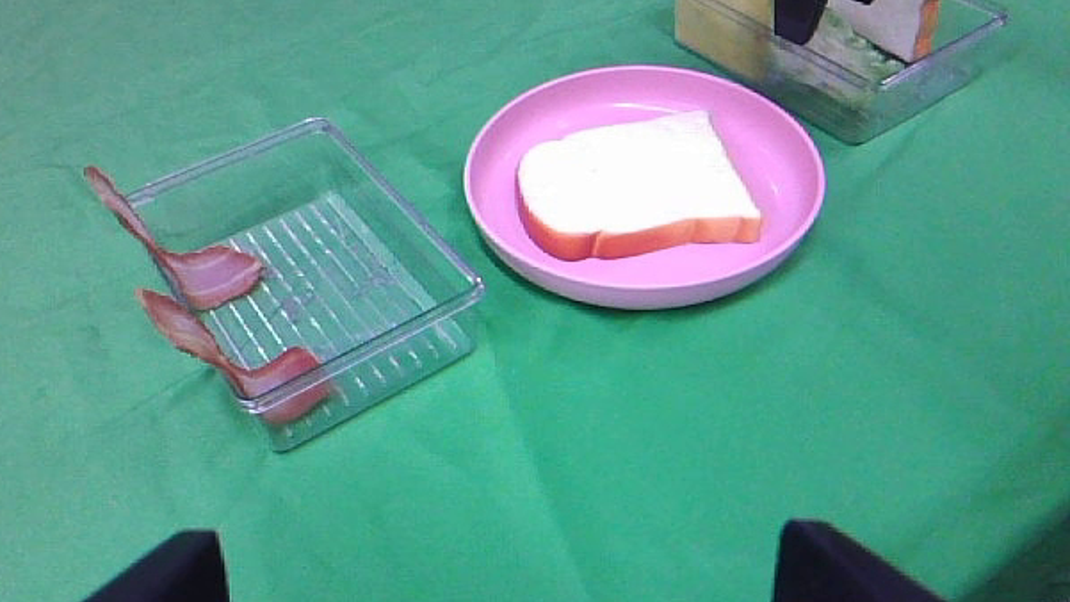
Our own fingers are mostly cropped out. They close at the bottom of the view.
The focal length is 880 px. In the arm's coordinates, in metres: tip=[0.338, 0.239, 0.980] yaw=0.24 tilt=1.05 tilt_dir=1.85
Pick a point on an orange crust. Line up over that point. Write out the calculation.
Orange crust: pixel (707, 230)
Spot straight below the gripper: below the image
Offset right in the image ≈ 0.111 m
Offset up in the image ≈ 0.325 m
Image right, in the arm's axes = (cos(yaw), sin(yaw)) = (cos(0.24), sin(0.24)) = (0.971, 0.238)
Image up, in the arm's axes = (-sin(yaw), cos(yaw)) = (-0.238, 0.971)
Move = offset right × image right + offset up × image up = 0.111 × (0.971, 0.238) + 0.325 × (-0.238, 0.971) = (0.030, 0.342) m
Target = tip + move = (0.338, 0.239) + (0.030, 0.342) = (0.368, 0.581) m
Distance to move = √(0.030² + 0.342²) = 0.343 m
Lined up before the move (within 0.02 m)? 0.343 ≥ 0.02, so no
